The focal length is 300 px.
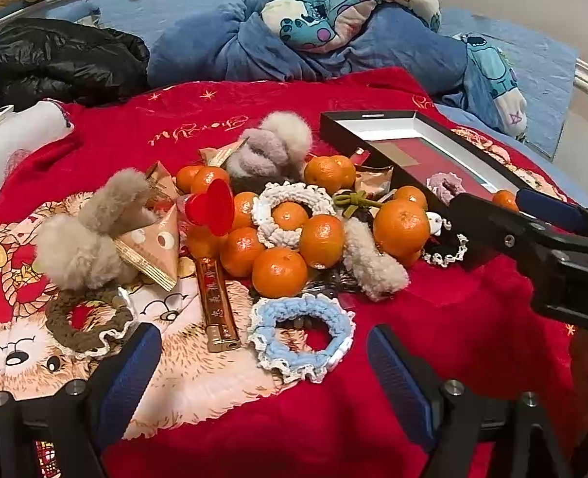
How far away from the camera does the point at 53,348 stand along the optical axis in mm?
142

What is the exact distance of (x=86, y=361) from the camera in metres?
0.14

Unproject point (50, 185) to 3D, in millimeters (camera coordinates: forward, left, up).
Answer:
(283, 308, 71)

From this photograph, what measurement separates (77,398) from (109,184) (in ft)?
0.48

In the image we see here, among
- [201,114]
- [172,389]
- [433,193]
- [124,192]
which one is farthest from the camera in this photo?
[201,114]

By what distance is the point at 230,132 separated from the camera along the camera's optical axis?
17.56 inches

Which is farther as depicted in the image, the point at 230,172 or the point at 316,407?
the point at 230,172

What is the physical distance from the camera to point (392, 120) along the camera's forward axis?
1.580 feet

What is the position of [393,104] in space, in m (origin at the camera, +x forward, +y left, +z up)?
(0.596, -0.230, 0.299)

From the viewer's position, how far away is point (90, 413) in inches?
2.16

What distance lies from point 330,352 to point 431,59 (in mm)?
817

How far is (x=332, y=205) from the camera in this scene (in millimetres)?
244

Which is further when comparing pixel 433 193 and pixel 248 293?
pixel 433 193

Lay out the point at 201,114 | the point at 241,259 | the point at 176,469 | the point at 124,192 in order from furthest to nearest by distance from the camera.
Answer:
the point at 201,114 > the point at 241,259 > the point at 124,192 > the point at 176,469

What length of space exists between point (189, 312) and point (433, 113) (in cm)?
68.9

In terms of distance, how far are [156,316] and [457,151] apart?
489 mm

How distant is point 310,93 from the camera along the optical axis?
0.61 meters

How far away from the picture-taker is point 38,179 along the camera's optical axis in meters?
0.29

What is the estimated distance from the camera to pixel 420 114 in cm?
48.7

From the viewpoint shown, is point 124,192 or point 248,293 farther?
point 248,293

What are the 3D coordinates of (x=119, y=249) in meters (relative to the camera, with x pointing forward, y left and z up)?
(0.184, 0.123, -0.007)

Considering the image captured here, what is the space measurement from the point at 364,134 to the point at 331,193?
9.10 inches

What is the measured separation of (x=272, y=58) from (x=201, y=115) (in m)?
0.31
